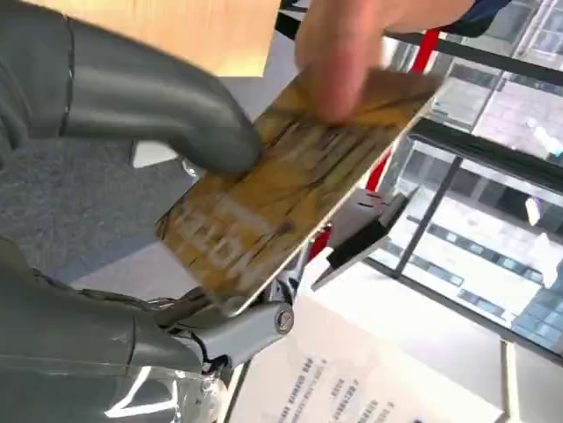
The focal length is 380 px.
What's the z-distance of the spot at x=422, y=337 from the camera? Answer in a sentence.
The spot at x=422, y=337 sits 3.10 m from the camera.
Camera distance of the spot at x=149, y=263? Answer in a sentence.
Seen from the camera, the spot at x=149, y=263 lies at a depth of 2.03 m.
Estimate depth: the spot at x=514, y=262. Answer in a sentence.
The camera sees the spot at x=514, y=262 at a depth of 3.29 m.
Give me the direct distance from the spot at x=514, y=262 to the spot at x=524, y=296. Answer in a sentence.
distance from the spot at x=514, y=262 to the spot at x=524, y=296 is roughly 0.31 m
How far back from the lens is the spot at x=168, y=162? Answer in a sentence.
The spot at x=168, y=162 appears at a camera distance of 1.75 m.
